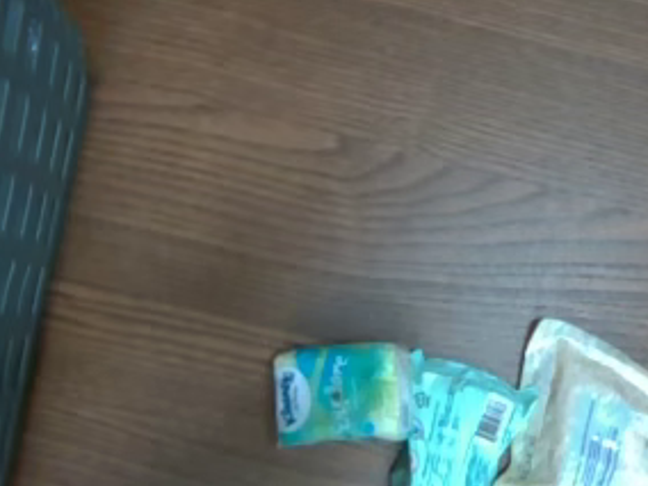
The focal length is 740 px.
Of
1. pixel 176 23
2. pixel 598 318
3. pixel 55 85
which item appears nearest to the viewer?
pixel 55 85

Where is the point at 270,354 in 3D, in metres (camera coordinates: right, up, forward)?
(-0.030, -0.067, 0.450)

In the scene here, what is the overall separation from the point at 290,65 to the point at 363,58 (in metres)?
0.045

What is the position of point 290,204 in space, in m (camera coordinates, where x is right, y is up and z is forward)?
(-0.018, 0.023, 0.458)

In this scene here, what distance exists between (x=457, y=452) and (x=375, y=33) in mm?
259

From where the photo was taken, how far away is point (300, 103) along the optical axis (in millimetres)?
465

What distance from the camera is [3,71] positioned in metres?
0.336

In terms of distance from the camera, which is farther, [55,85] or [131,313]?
[131,313]

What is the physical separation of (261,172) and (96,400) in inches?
6.47

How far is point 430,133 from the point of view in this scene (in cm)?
45.8

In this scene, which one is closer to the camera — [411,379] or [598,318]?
[411,379]

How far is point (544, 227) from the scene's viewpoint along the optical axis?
1.467 ft

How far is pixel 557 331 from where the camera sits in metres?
0.430

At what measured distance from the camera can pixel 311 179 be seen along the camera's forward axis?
0.459m

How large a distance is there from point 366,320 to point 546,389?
116 millimetres

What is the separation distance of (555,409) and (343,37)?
0.260m

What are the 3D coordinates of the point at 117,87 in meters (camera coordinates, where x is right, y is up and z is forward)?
(-0.120, 0.092, 0.472)

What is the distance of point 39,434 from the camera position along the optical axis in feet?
1.489

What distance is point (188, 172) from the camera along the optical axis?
0.464 metres

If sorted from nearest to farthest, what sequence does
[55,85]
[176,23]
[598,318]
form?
[55,85], [598,318], [176,23]

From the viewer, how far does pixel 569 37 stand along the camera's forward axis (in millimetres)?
459

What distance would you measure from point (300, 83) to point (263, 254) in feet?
0.351
